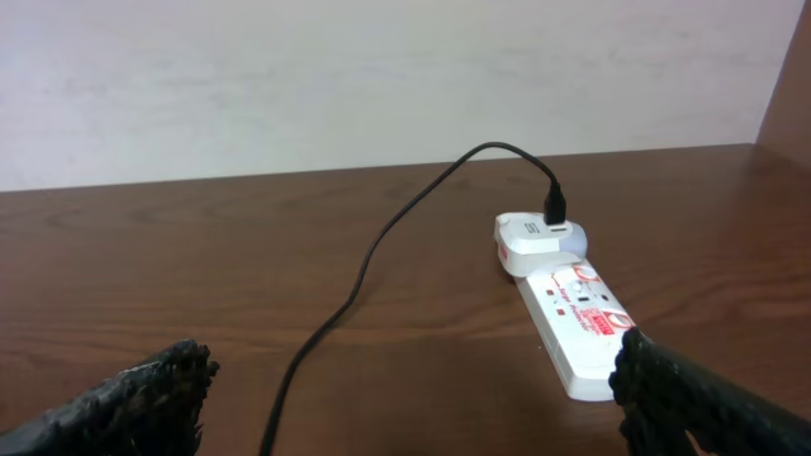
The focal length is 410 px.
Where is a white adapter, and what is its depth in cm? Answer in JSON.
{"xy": [581, 318], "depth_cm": 29.4}
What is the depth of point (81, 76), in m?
0.540
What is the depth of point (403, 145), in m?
0.612
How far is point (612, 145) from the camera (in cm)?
62.7
